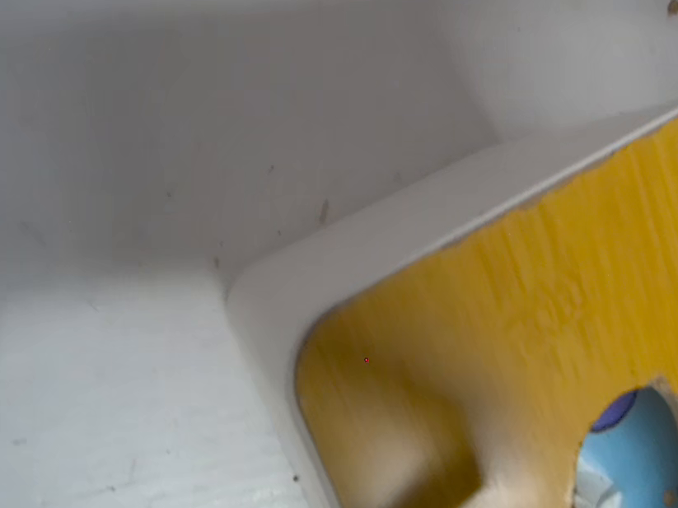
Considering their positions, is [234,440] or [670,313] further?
[234,440]

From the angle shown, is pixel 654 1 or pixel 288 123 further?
pixel 654 1

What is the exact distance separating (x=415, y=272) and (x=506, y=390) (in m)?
0.03

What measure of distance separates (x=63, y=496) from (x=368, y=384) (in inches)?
4.81

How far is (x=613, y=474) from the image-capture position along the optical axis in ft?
0.40

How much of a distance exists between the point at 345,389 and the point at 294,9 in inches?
5.26

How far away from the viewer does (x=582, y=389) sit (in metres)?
0.12

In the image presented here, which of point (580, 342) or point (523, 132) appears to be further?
point (523, 132)

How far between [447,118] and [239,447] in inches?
5.23

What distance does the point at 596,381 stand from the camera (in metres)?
0.12

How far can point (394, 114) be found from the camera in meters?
0.20

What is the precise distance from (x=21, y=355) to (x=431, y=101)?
0.508 ft

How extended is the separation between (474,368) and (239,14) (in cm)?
13.3

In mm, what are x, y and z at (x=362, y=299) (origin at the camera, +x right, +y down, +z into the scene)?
(5, 7, 99)

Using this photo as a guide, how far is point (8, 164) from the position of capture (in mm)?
163

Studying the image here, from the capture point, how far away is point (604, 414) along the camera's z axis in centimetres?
12.3

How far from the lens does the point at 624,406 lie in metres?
0.12

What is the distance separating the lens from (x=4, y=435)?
6.58 inches

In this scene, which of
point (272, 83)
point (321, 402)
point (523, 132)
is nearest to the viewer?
point (321, 402)

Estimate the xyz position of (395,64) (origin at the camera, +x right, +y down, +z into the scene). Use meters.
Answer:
(0.021, -0.065, 0.200)

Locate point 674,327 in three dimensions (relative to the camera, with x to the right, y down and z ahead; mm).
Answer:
(78, 16, 125)

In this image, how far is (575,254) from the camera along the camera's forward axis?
114 millimetres

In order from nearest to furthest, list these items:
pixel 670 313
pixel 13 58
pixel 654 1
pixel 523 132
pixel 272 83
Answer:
pixel 670 313, pixel 13 58, pixel 272 83, pixel 523 132, pixel 654 1
